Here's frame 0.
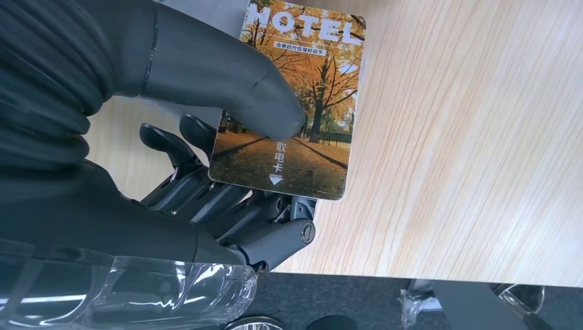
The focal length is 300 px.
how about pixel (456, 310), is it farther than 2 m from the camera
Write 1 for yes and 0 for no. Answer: 0
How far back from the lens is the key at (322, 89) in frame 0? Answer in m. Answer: 0.130 m
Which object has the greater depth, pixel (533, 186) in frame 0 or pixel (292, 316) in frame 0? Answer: Pixel (292, 316) in frame 0
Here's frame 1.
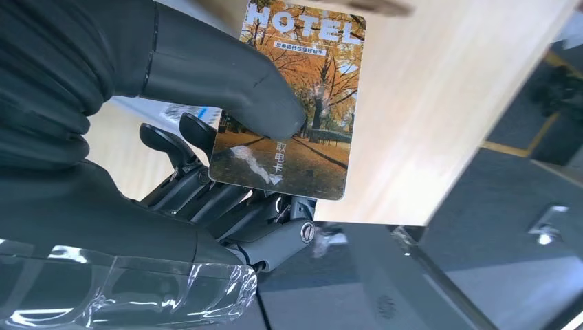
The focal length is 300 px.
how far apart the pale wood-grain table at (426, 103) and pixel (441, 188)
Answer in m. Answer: 0.154 m
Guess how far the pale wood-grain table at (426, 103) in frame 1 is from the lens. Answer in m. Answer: 0.325 m
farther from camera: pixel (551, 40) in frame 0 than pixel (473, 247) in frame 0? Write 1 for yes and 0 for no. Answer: 0
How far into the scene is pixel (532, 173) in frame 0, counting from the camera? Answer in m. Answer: 0.255 m
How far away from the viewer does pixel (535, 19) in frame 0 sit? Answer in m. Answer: 0.206 m
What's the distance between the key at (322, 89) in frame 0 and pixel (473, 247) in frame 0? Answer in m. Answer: 0.232 m
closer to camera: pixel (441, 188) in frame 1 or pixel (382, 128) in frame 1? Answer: Pixel (382, 128) in frame 1
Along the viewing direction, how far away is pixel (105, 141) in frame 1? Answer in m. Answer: 0.254 m
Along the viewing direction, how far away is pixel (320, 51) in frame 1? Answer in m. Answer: 0.132 m
